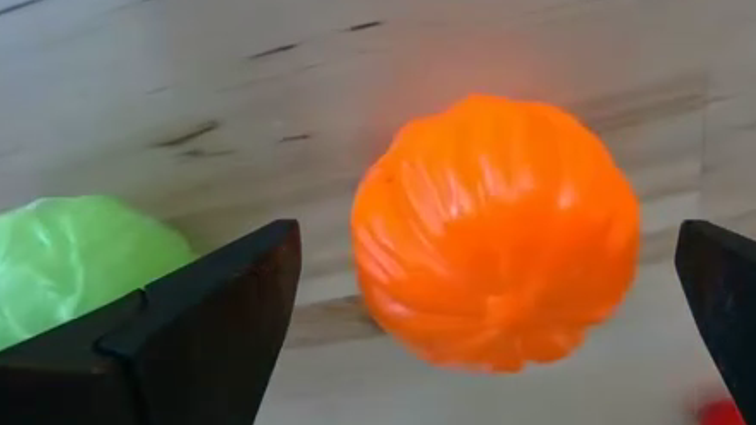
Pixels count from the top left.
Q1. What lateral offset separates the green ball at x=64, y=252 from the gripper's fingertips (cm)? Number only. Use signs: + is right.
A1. -7.2

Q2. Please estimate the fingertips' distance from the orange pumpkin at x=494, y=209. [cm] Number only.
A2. 2.9

